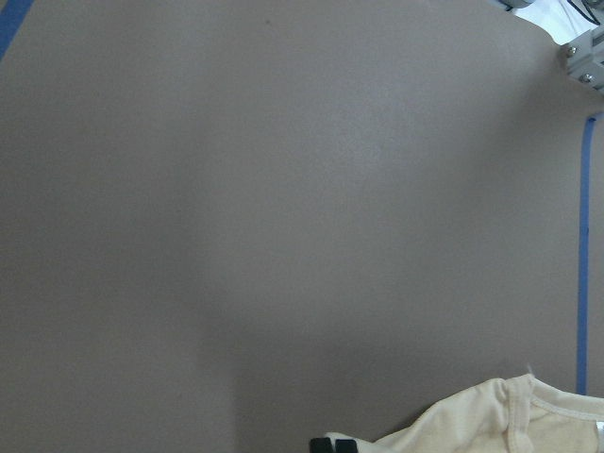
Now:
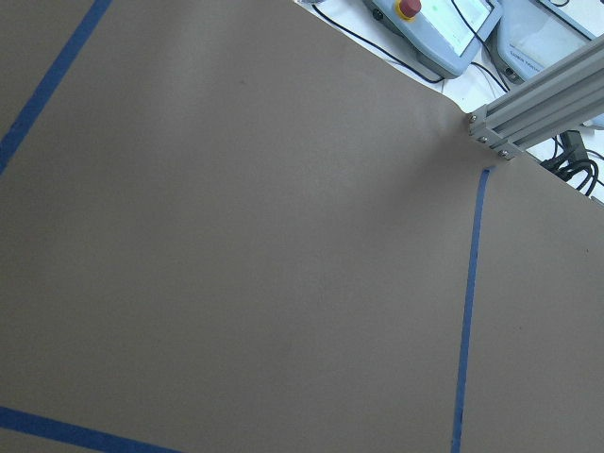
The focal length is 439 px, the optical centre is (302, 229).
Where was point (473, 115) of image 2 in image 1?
[571, 47]
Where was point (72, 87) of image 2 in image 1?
[29, 41]
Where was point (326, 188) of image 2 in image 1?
[390, 158]
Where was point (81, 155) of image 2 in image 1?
[49, 138]
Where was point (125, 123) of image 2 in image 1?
[109, 88]
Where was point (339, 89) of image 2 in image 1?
[397, 22]
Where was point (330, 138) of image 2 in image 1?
[391, 89]
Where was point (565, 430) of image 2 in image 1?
out of view
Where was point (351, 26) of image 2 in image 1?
out of view
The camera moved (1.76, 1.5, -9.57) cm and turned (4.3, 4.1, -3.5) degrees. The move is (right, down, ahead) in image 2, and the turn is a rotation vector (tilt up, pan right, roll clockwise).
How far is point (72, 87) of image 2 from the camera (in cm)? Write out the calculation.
In image 1: (29, 41)
Lens distortion: small
Corrected for the turn = (29, 41) rotated by (-4.3, -4.1, 3.5) degrees = (4, 54)
Parallax in x = 4 - 72 = -68 px
Pixels from centre = 4 - 302 = -298 px
Depth = (focal length * move right - pixels from centre * move ahead) / parallax = (439 * 1.76 - (-298) * (-9.57)) / (-68) = (772.64 - 2851.86) / (-68) = -2079.22 / (-68) = 30.6 cm
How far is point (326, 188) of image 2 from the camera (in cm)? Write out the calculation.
In image 1: (390, 158)
Lens distortion: small
Corrected for the turn = (390, 158) rotated by (-4.3, -4.1, 3.5) degrees = (360, 197)
Parallax in x = 360 - 326 = 34 px
Pixels from centre = 360 - 302 = 58 px
Depth = (focal length * move right - pixels from centre * move ahead) / parallax = (439 * 1.76 - 58 * (-9.57)) / 34 = (772.64 - (-555.06)) / 34 = 1327.7 / 34 = 39.1 cm
